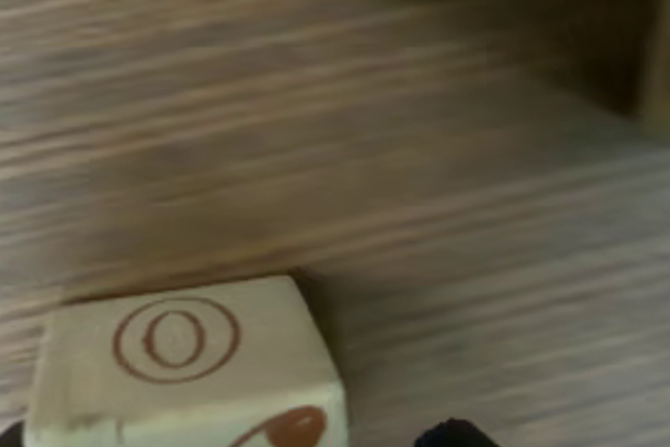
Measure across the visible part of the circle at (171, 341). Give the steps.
True span ≈ 1.4 cm
Edges: (115, 341), (239, 341)
Span in the image = 239 - 115 = 124 px
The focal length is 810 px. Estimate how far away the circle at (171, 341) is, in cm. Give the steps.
Depth = focal length · true span / span in the image = 810 · 1.4 / 124 = 9.1 cm
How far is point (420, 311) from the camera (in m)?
0.11
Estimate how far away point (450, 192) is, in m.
0.10
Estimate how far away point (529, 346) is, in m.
0.11
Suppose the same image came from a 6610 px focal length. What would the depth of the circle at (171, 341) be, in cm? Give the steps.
Depth = focal length · true span / span in the image = 6610 · 1.4 / 124 = 74.6 cm
